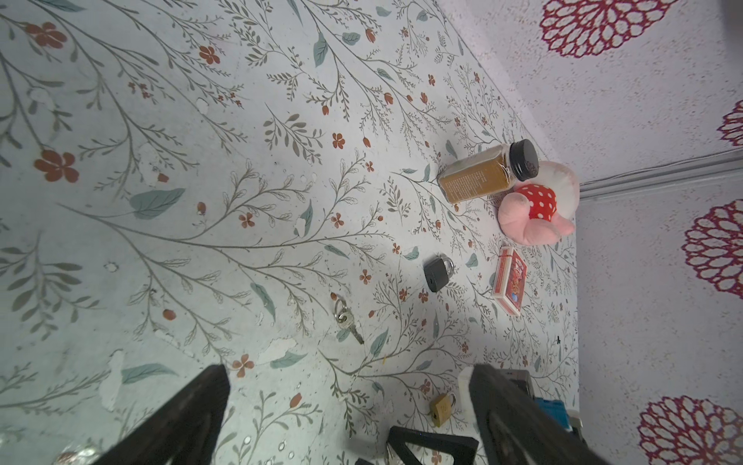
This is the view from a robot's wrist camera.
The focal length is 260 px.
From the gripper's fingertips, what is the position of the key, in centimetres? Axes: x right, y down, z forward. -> (-0.2, 3.2, 15.6)
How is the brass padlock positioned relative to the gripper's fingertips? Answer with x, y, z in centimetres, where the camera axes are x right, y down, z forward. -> (10.7, 14.2, 20.4)
